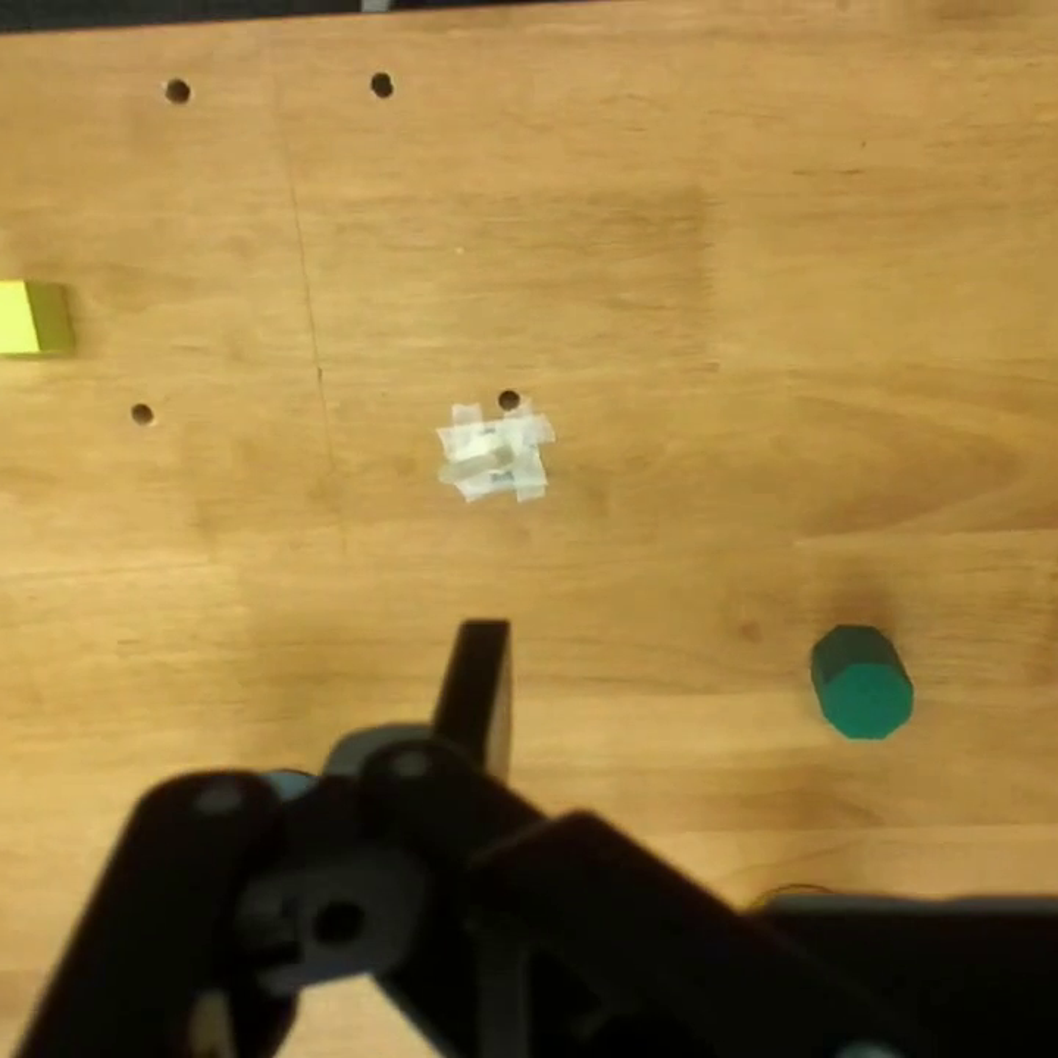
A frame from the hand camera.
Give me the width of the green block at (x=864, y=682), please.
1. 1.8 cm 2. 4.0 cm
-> 2. 4.0 cm
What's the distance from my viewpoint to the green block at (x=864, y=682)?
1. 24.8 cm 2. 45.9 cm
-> 2. 45.9 cm
